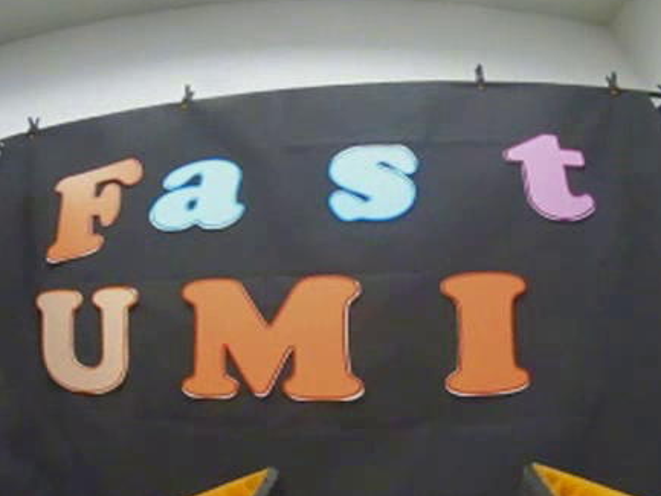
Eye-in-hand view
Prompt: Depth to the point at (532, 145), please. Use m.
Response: Approximately 1.004 metres.

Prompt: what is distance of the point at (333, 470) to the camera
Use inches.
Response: Approximately 30.4 inches.

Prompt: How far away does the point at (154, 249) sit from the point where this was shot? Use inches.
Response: Approximately 38.3 inches.

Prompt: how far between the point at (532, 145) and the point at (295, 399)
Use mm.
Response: Approximately 767 millimetres.

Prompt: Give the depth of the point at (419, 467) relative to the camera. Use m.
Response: Approximately 0.763 metres.

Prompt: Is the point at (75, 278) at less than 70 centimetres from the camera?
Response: No.

